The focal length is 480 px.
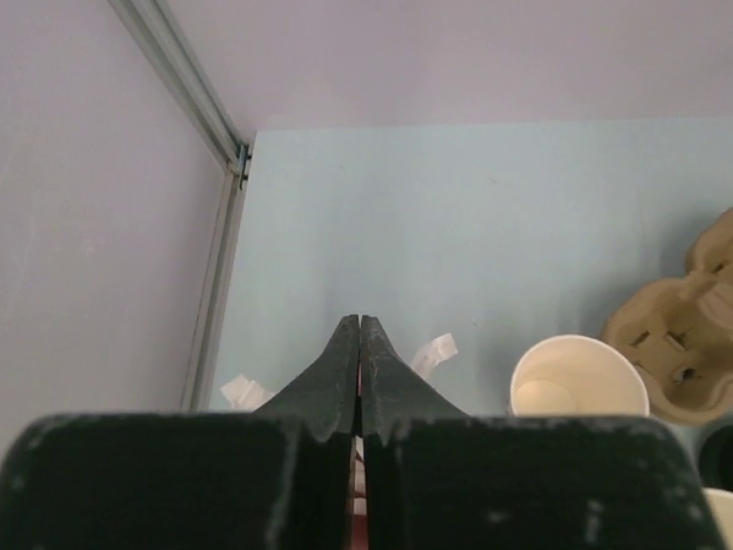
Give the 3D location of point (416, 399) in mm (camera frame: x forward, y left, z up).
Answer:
(88, -9, -23)

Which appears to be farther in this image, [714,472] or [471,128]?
[471,128]

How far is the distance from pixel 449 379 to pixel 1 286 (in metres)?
0.349

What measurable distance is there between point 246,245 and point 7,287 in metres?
0.246

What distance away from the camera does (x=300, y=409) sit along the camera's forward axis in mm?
83

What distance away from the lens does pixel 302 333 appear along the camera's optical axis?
476mm

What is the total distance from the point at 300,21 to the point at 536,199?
29.3 centimetres

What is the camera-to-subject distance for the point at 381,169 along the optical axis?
21.34 inches

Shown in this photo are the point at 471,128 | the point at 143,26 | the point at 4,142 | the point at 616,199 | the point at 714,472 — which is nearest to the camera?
the point at 4,142

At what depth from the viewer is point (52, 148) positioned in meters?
0.334

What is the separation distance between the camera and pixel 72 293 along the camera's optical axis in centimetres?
35.6

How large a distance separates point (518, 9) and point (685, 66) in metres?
0.183

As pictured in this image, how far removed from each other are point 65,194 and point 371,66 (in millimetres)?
302

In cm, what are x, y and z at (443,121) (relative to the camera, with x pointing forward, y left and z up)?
(54.8, -8.9, 17.6)

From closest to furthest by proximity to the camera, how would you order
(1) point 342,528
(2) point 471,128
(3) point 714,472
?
(1) point 342,528 < (3) point 714,472 < (2) point 471,128

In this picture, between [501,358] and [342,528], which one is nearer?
[342,528]

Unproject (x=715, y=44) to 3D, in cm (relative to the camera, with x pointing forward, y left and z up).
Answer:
(43.2, -31.9, 21.0)

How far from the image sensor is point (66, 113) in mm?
346

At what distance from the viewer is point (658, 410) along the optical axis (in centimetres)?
36.6

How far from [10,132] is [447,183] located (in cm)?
38.7

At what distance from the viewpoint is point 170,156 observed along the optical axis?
48.5 centimetres

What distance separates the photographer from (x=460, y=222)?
1.653ft

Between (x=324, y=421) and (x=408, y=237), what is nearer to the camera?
(x=324, y=421)
